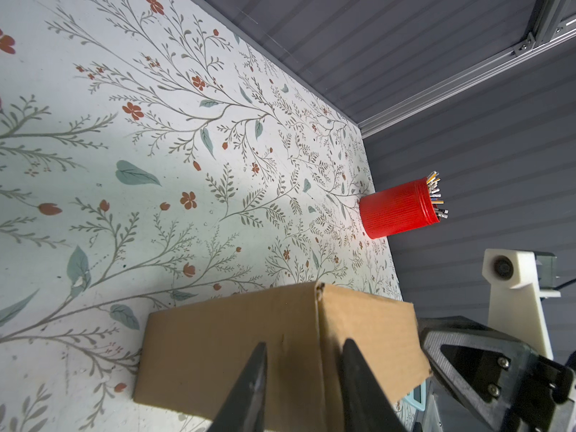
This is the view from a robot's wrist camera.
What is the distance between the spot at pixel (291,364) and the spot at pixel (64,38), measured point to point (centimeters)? 25.8 centimeters
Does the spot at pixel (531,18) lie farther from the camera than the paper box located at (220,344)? yes
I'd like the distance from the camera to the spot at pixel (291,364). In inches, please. 3.6 inches
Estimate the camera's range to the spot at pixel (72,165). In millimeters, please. 174 millimeters
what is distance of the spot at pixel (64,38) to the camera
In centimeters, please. 18.9 centimeters
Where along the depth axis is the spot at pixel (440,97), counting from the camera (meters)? 0.670 meters
